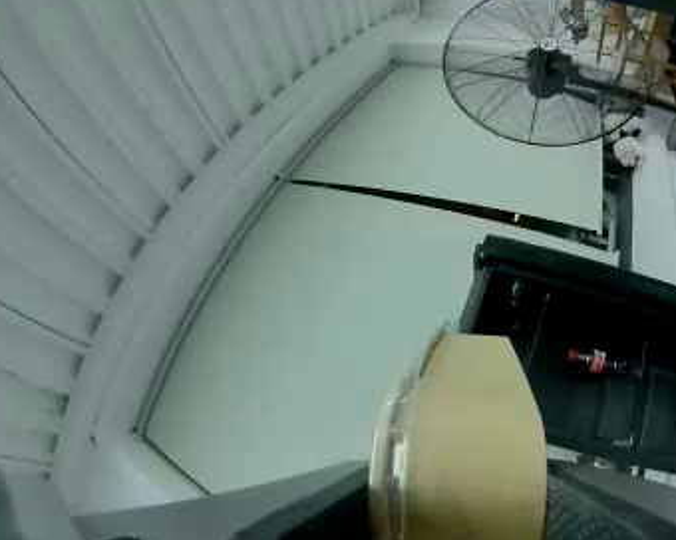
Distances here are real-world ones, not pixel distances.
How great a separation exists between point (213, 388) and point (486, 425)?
169.2cm

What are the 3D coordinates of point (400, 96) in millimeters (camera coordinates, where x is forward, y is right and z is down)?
(2410, 431, -1476)

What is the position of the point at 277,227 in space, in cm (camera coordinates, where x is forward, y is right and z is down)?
(195.7, -37.3, -26.0)

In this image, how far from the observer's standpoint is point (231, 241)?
2029 millimetres

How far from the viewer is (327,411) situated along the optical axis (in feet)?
3.953

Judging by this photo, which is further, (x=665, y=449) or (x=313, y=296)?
(x=313, y=296)

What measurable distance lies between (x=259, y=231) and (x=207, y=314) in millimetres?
585

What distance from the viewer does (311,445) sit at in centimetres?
115.9

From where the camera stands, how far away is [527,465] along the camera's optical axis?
67 millimetres

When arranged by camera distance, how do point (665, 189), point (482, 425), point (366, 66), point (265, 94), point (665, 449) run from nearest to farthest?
point (482, 425)
point (665, 449)
point (665, 189)
point (265, 94)
point (366, 66)

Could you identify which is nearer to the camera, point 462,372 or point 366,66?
point 462,372

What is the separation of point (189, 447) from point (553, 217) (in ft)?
7.115

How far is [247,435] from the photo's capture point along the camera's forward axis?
1311 mm

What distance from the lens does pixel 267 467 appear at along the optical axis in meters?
1.194

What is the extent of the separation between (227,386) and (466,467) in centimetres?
162.0

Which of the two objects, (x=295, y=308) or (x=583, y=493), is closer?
(x=583, y=493)

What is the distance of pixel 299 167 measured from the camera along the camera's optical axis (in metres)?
2.245

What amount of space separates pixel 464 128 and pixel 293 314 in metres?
1.615

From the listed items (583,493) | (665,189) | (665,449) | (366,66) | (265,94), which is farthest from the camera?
(366,66)

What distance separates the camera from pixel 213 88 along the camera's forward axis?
1974 millimetres

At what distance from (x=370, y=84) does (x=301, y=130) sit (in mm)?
939

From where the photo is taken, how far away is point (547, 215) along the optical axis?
1.240 meters

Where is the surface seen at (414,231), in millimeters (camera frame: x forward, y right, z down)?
(1520, 379, -205)
